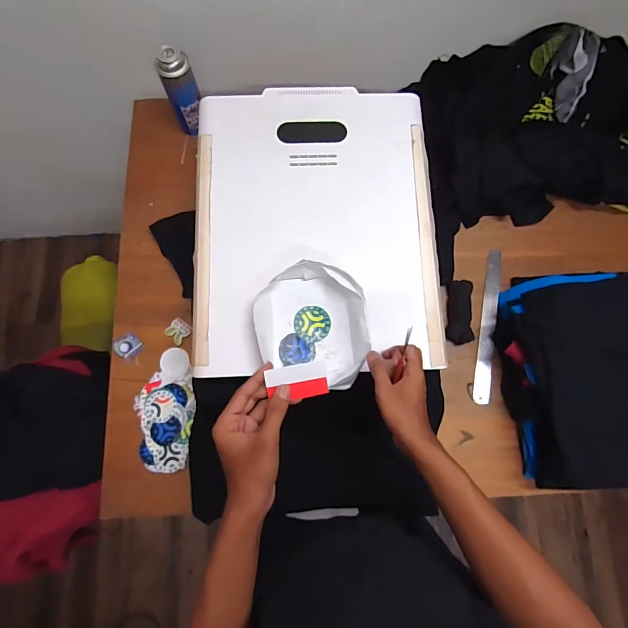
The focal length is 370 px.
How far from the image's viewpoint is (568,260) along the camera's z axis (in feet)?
2.697

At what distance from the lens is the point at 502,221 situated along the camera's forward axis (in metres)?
0.817

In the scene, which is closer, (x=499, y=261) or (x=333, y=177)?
(x=333, y=177)

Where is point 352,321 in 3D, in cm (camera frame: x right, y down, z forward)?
(5.9, 1.2, 56.5)

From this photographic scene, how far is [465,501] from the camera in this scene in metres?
0.416

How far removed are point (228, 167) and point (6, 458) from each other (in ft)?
3.120

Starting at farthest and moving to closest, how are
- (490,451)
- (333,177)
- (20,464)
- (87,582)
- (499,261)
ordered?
(87,582)
(20,464)
(499,261)
(490,451)
(333,177)

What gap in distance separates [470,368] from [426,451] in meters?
0.360

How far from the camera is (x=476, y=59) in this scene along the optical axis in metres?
0.790

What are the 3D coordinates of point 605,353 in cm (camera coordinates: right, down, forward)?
(55.5, 7.5, 70.7)

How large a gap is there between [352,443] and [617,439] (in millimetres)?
487

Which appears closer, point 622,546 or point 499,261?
point 499,261

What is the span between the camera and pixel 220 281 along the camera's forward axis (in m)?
0.600

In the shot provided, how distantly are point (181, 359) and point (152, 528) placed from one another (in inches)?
39.72

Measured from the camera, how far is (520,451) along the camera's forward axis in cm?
71.1

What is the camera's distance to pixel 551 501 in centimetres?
142.0

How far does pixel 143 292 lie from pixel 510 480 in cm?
80.5

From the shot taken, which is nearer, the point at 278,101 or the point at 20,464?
the point at 278,101

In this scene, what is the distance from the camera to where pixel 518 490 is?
70.1cm

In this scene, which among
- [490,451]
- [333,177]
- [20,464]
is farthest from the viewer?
[20,464]

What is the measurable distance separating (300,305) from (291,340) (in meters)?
0.057

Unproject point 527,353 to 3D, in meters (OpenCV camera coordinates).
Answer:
(0.369, 0.068, 0.643)

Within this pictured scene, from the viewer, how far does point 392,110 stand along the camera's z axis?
26.13 inches
